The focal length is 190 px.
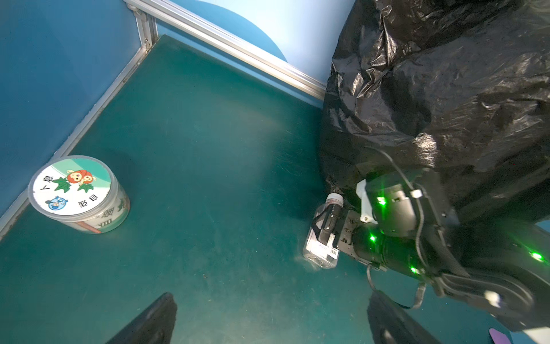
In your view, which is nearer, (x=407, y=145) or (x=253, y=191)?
(x=407, y=145)

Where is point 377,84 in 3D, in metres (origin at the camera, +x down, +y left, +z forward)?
(-0.149, -0.168, 0.302)

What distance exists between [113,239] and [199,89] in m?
0.353

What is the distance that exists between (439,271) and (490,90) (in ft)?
0.605

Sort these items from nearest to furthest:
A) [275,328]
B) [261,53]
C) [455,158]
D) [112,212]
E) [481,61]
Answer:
1. [481,61]
2. [455,158]
3. [112,212]
4. [275,328]
5. [261,53]

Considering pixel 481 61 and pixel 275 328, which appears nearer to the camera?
pixel 481 61

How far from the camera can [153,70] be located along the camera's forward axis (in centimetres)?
45.0

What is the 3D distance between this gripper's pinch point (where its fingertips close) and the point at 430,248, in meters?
0.197

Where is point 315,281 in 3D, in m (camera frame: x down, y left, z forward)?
(0.183, -0.091, 0.395)

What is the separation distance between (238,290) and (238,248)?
6.7 centimetres

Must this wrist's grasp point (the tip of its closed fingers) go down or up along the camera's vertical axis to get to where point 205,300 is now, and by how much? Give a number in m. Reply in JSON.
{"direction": "down", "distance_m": 0.127}

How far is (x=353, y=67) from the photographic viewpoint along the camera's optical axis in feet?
1.044

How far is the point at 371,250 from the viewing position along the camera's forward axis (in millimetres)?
259

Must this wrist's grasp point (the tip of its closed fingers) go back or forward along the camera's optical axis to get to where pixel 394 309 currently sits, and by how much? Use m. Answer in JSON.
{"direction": "back", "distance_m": 0.017}

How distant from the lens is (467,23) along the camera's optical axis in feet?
0.775

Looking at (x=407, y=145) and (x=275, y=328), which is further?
(x=275, y=328)

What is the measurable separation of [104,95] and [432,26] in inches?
22.93

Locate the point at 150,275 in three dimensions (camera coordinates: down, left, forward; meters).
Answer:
(0.133, 0.193, 0.306)

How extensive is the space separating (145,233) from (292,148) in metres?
0.361

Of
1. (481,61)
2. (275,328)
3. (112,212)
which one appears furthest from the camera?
(275,328)

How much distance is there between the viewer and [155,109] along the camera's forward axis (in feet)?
1.364

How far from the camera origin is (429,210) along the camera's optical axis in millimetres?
184

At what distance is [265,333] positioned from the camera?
1.083 feet

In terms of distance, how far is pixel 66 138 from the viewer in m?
0.347

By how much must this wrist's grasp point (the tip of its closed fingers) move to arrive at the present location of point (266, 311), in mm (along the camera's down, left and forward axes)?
(158, 8, 250)

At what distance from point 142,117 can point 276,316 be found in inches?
17.76

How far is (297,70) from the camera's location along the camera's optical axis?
0.499m
